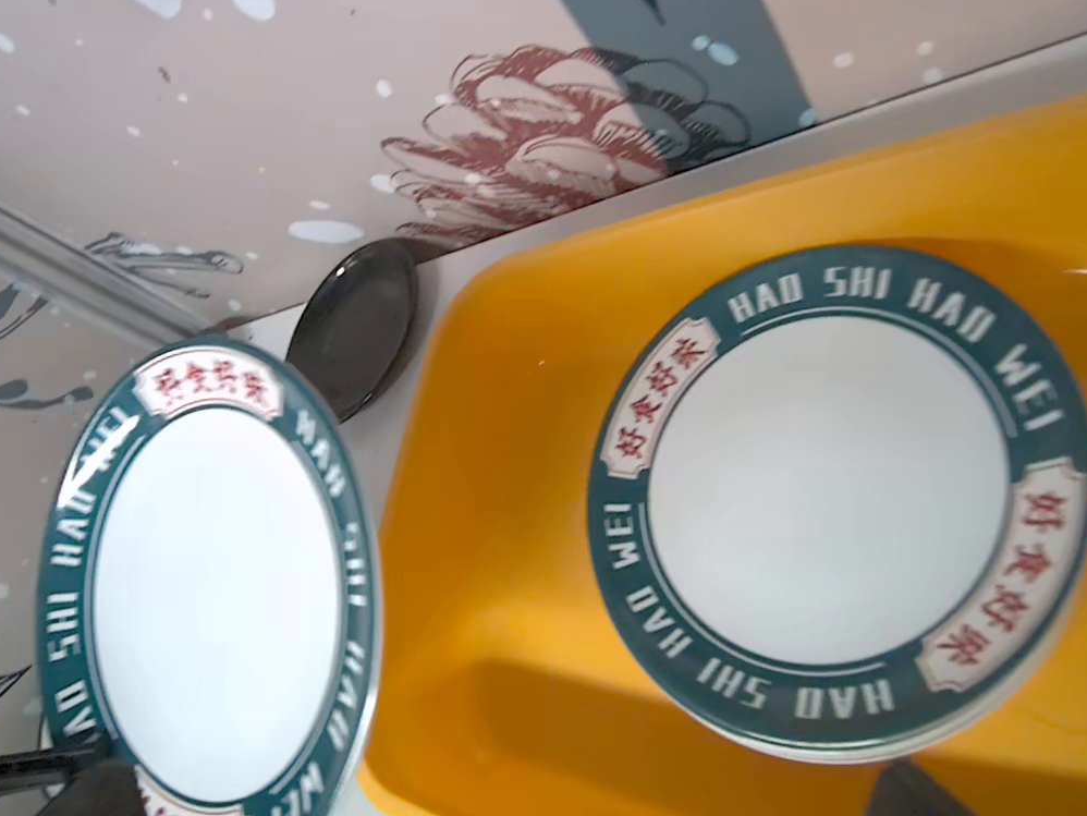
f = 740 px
the top plate at [847, 473] width, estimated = 17.5 centimeters
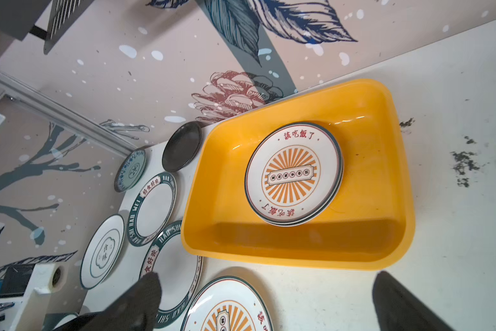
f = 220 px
the white orange-sunburst plate at [294, 169] width, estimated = 17.5 centimeters
